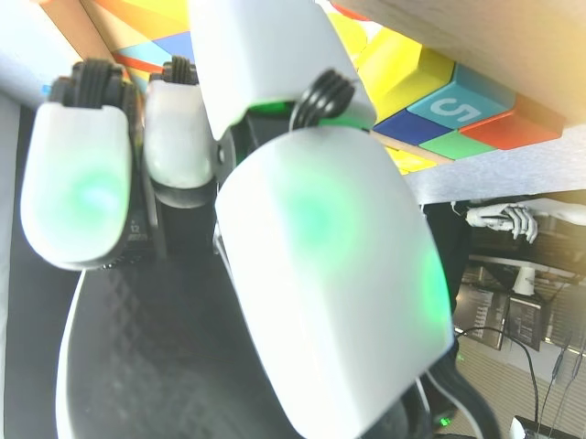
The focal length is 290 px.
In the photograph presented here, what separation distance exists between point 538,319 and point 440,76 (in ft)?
5.465

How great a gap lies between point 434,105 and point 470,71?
0.018m

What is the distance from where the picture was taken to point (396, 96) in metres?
0.118

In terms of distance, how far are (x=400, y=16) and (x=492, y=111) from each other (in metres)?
0.056

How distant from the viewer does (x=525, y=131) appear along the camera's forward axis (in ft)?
0.391

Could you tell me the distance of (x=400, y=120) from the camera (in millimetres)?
137

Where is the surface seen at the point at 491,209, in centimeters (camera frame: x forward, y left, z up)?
(87.3, -60.1, 7.8)

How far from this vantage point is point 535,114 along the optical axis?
112mm

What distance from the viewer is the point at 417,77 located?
0.339ft

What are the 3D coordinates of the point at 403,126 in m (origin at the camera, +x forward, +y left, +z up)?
(0.143, -0.054, 0.054)

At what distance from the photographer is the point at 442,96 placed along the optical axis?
11.1 centimetres

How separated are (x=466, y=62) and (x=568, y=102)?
47mm

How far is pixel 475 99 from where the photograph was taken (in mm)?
108

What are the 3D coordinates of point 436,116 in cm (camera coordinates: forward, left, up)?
(12.7, -6.3, 5.3)

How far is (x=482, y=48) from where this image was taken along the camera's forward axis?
0.298 feet

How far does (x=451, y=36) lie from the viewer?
8.8cm
